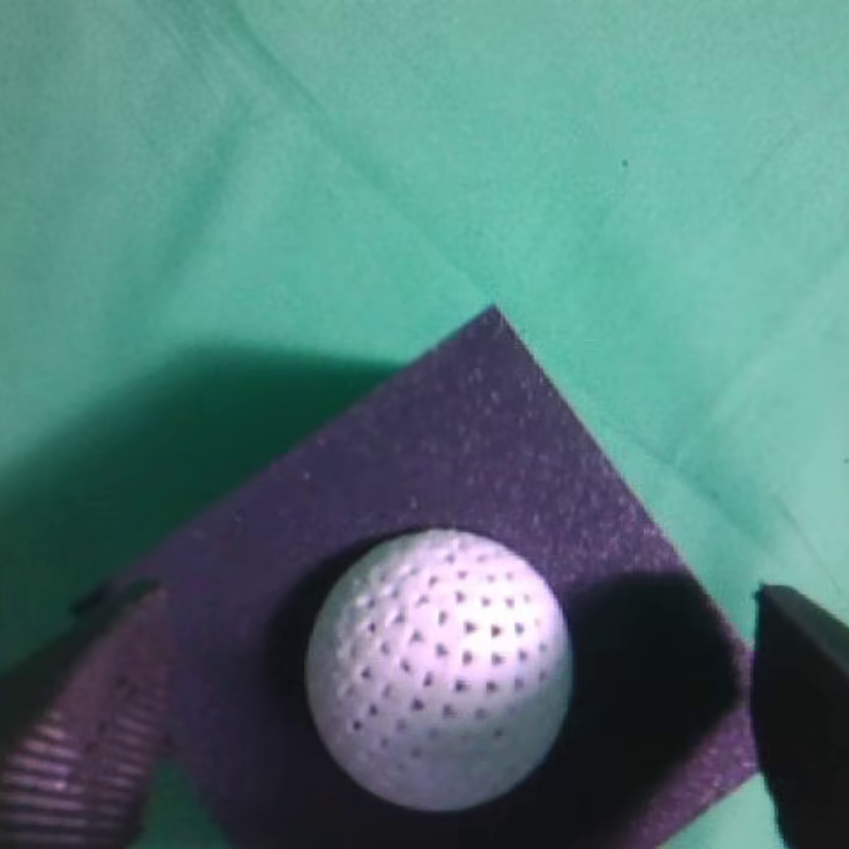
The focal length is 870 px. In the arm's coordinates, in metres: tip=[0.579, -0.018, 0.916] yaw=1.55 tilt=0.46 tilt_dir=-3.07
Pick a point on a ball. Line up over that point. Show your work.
Ball: at (441, 669)
Spot straight below the gripper: (454, 569)
Offset right in the image ≈ -0.002 m
Offset up in the image ≈ -0.014 m
Image right, in the arm's axes = (cos(yaw), sin(yaw)) = (cos(1.55), sin(1.55)) = (0.021, 1.000)
Image up, in the arm's axes = (-sin(yaw), cos(yaw)) = (-1.000, 0.021)
Move = offset right × image right + offset up × image up = -0.002 × (0.021, 1.000) + (-0.014) × (-1.000, 0.021) = (0.014, -0.002) m
Target = tip + move = (0.579, -0.018) + (0.014, -0.002) = (0.593, -0.020) m
Length of the move = √(0.014² + (-0.002)²) = 0.014 m
Lined up already (within 0.02 m)? 0.014 < 0.02, so yes
